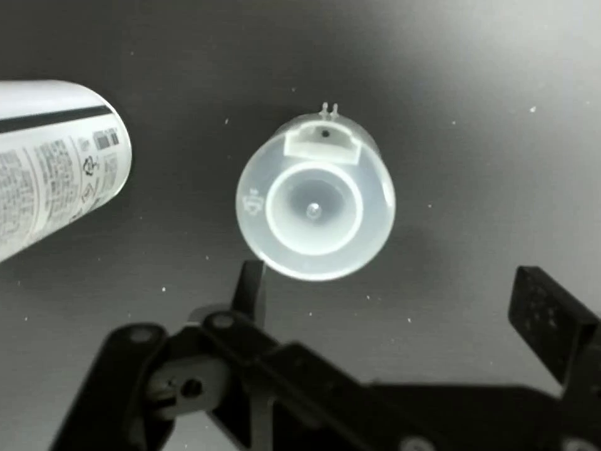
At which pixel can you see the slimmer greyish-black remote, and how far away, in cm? no slimmer greyish-black remote in view
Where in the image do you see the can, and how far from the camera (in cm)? x=9, y=175, 14 cm
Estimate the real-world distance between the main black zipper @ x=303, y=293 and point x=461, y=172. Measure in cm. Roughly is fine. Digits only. no main black zipper visible
